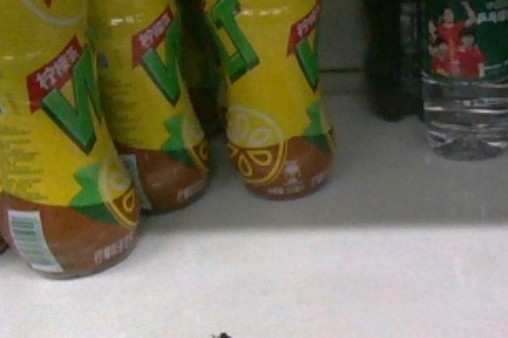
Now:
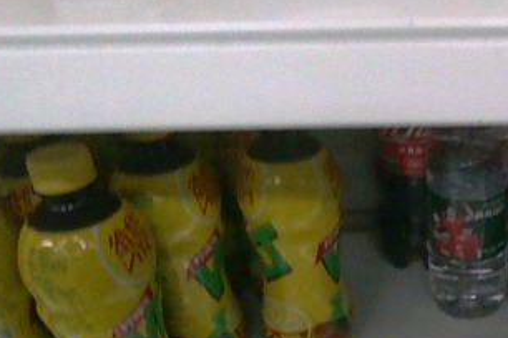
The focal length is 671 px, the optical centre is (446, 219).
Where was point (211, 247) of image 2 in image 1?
[162, 28]
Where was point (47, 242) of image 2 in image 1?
out of view
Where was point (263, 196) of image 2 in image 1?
out of view
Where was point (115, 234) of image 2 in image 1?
out of view
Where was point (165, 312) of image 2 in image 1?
[106, 106]
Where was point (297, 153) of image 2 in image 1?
out of view
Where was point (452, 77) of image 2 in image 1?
out of view
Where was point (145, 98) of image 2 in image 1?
out of view
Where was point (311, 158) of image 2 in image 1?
out of view
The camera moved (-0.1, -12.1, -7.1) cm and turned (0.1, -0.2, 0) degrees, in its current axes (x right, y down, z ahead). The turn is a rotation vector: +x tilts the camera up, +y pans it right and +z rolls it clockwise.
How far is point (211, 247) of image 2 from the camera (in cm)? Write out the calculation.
Same point in image 1: (162, 28)
Lens distortion: small
With the camera's turn undone = (162, 28) rotated by (-0.1, 0.2, 0) degrees = (165, 30)
Disparity in y = 30 - 247 = -217 px
Pixels from centre = 30 - 219 = -189 px
Depth = (focal length * move down - pixels from centre * move ahead) / disparity = (671 * (-12.1) - (-189) * (-7.1)) / (-217) = (-8119.1 - 1341.9) / (-217) = -9461 / (-217) = 43.6 cm
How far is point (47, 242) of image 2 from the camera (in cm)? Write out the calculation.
Same point in image 1: out of view, so can't triangulate
Depth by eye ≈ 33.5 cm
